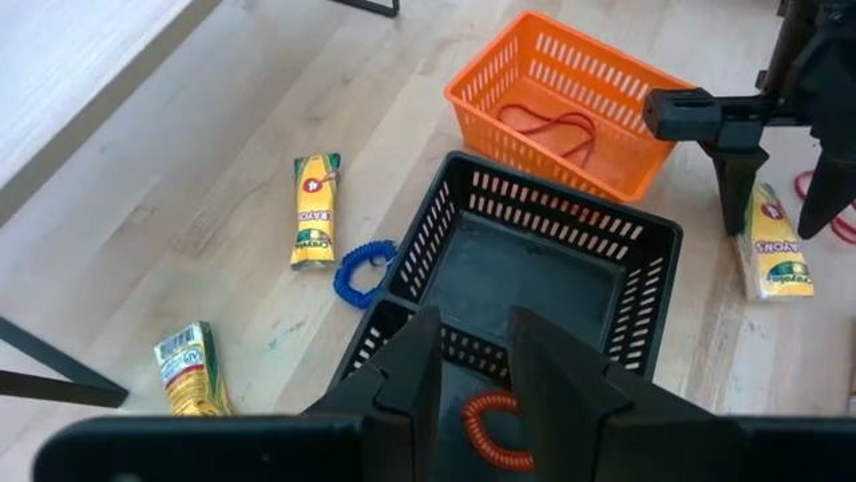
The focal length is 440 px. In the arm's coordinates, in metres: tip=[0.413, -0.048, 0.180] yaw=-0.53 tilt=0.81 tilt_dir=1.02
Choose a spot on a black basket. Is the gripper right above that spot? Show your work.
Black basket: pixel (642, 243)
Going straight down, the gripper lands at: (443, 405)
Gap right in the image ≈ 0.129 m
Gap up in the image ≈ 0.094 m
Image right, in the arm's axes = (cos(yaw), sin(yaw)) = (cos(-0.53), sin(-0.53)) = (0.863, -0.506)
Image up, in the arm's axes = (-sin(yaw), cos(yaw)) = (0.506, 0.863)
Move = gap right × image right + gap up × image up = 0.129 × (0.863, -0.506) + 0.094 × (0.506, 0.863) = (0.159, 0.016) m
Goal = tip + move = (0.413, -0.048) + (0.159, 0.016) = (0.572, -0.032) m
Distance to move = √(0.159² + 0.016²) = 0.160 m
Lined up (within 0.02 m)? 0.160 ≥ 0.02, so no
